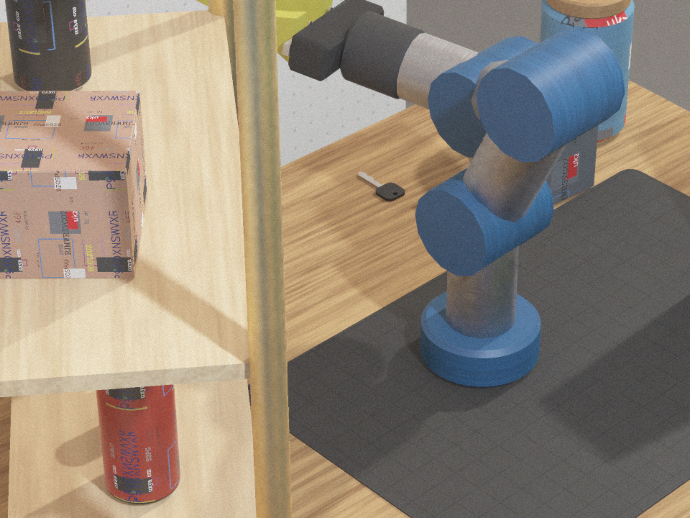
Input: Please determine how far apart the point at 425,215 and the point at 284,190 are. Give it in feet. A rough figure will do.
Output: 1
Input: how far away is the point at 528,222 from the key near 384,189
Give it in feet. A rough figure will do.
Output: 1
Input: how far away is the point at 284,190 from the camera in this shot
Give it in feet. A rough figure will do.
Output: 6
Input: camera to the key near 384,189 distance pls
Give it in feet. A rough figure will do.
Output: 6
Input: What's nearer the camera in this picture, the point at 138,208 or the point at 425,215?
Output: point at 138,208
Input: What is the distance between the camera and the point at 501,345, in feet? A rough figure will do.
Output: 5
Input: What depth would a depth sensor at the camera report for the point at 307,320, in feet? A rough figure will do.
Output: 5
